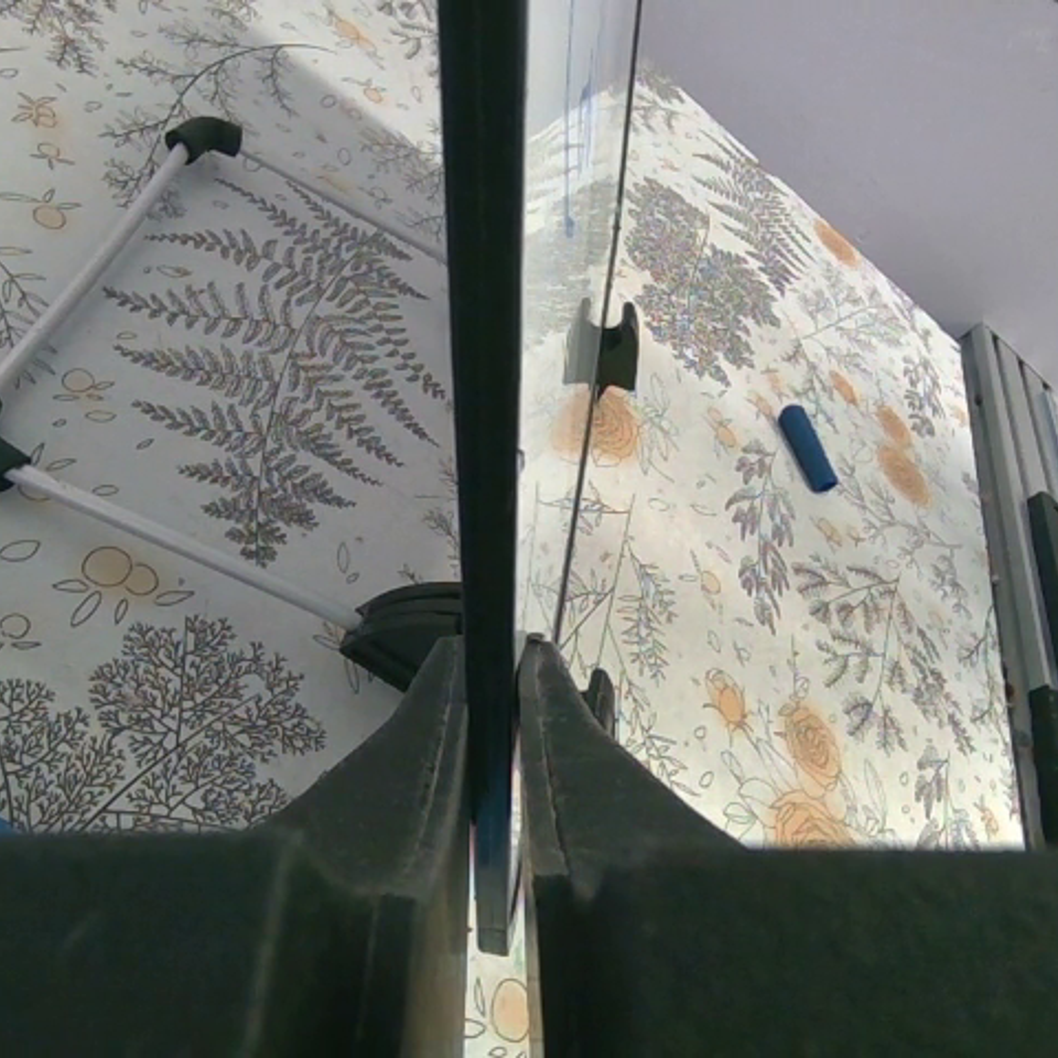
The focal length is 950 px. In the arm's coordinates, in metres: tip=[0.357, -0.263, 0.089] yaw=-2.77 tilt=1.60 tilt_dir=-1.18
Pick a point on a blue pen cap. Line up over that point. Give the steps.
Blue pen cap: pixel (810, 446)
Going straight down, the gripper lands at: (292, 848)
Error right in the picture: about 0.212 m
Error up in the picture: about 0.241 m
Picture right, in the arm's axes = (cos(yaw), sin(yaw)) = (cos(-2.77), sin(-2.77)) = (-0.932, -0.363)
Picture up, in the arm's axes = (-sin(yaw), cos(yaw)) = (0.363, -0.932)
Move = error right * picture right + error up * picture up = 0.212 * (-0.932, -0.363) + 0.241 * (0.363, -0.932) = (-0.110, -0.302) m
Goal = tip + move = (0.357, -0.263) + (-0.110, -0.302) = (0.247, -0.565) m
Distance to move = sqrt((-0.110)^2 + (-0.302)^2) = 0.321 m
Lined up before moving (within 0.02 m)? 0.321 >= 0.02, so no
